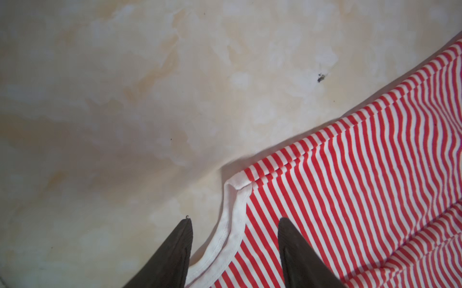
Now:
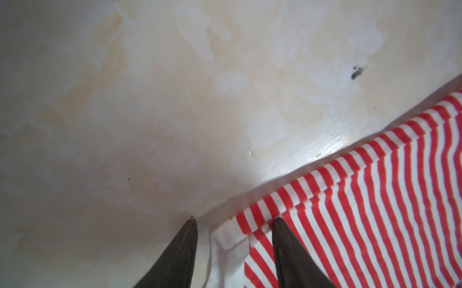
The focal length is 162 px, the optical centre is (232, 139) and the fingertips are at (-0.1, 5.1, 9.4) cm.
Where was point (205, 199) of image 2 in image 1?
[221, 157]
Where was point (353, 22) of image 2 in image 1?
[317, 46]
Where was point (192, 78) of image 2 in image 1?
[217, 75]
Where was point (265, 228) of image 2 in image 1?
[263, 179]
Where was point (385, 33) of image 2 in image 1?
[338, 54]
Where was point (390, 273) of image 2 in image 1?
[353, 227]
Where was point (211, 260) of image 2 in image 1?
[223, 203]
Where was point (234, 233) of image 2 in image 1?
[243, 179]
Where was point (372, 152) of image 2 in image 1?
[333, 129]
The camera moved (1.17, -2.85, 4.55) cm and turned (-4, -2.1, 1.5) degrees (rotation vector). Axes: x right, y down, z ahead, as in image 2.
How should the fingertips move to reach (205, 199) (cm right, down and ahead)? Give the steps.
Same point in image 1: (221, 157)
Lens distortion: small
With the camera's turn undone = (221, 157) rotated by (4, 2.1, -1.5) degrees = (227, 146)
Disparity in y = 146 - 199 = -53 px
Pixels from centre = 146 - 139 = 7 px
Depth = (focal length · move down - pixels from centre · move ahead) / disparity = (162 · (-2.85) - 7 · 4.55) / (-53) = (-461.7 - 31.85) / (-53) = -493.55 / (-53) = 9.3 cm
Right of the camera ≈ -1.5 cm
Down from the camera ≈ 3.2 cm
From the fingertips = (right, down, depth) - fingertips = (-1.5, 3.2, 9.3) - (-0.1, 5.1, 9.4) = (-1.4, -1.9, -0.1) cm
Between the fingers? maybe
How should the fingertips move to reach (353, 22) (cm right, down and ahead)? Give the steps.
Same point in image 1: (317, 46)
Lens distortion: small
With the camera's turn undone = (317, 46) rotated by (4, 2.1, -1.5) degrees = (326, 26)
Disparity in x = 326 - 353 = -27 px
Pixels from centre = 326 - 232 = 94 px
Depth = (focal length · move right - pixels from centre · move ahead) / disparity = (162 · 1.17 - 94 · 4.55) / (-27) = (189.54 - 427.7) / (-27) = -238.16 / (-27) = 8.8 cm
Right of the camera ≈ 6.7 cm
Down from the camera ≈ -6.0 cm
From the fingertips = (right, down, depth) - fingertips = (6.7, -6.0, 8.8) - (-0.1, 5.1, 9.4) = (6.8, -11.1, -0.6) cm
Between the fingers? no
